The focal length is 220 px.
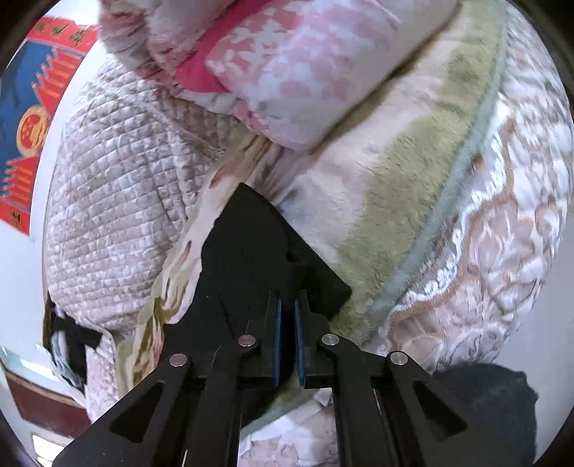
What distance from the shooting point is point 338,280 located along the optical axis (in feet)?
0.48

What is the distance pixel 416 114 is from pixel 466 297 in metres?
0.14

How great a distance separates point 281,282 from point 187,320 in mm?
222

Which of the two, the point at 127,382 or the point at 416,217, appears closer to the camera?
the point at 416,217

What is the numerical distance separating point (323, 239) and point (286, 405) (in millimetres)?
156

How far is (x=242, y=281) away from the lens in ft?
0.66

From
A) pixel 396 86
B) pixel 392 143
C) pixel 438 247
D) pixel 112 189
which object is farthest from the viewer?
pixel 112 189

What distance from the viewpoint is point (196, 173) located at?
0.50 metres

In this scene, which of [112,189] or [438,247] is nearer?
[438,247]

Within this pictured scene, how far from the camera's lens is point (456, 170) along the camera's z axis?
4.22 inches

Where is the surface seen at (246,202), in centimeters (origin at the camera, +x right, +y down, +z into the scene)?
(-4.2, -4.1, 23.1)

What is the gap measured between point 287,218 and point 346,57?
16.0 centimetres

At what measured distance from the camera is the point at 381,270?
0.14m

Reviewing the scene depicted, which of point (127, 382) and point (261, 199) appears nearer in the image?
point (261, 199)

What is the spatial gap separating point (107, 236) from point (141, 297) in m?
0.22

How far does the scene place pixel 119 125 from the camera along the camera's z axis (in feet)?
1.18

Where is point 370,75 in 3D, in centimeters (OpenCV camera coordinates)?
(7.8, -15.0, 15.0)

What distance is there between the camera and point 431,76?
128mm

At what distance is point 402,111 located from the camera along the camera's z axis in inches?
5.72

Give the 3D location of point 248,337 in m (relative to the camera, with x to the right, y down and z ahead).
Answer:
(-0.014, 0.037, 0.079)

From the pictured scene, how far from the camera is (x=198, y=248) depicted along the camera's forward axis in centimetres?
39.3

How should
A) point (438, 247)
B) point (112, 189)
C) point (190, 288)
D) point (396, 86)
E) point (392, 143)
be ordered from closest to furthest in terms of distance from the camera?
point (438, 247) → point (392, 143) → point (396, 86) → point (190, 288) → point (112, 189)

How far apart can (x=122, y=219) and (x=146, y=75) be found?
37.4 centimetres
